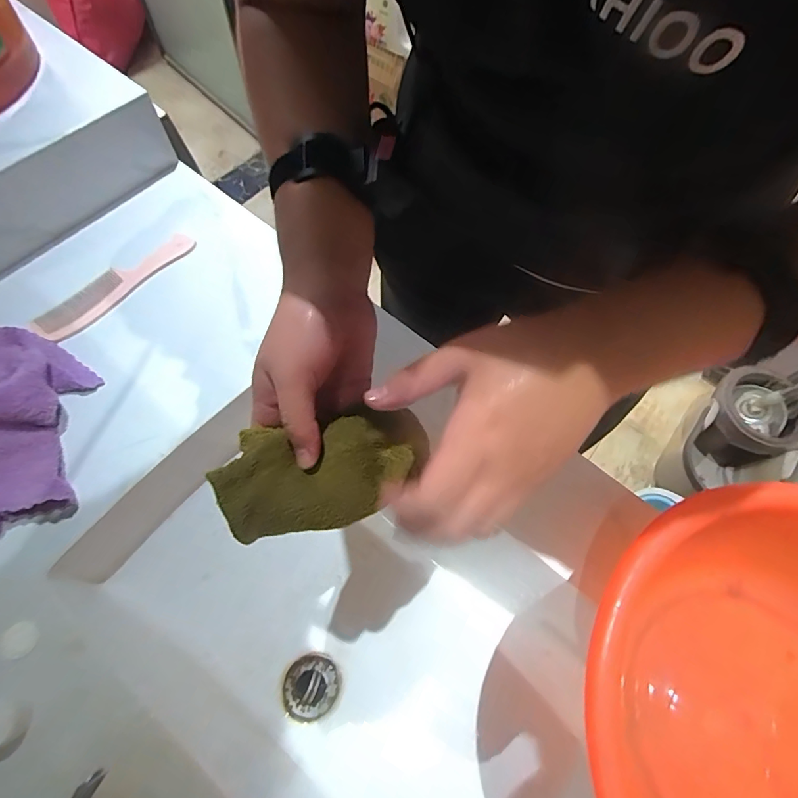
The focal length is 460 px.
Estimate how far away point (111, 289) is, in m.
0.555
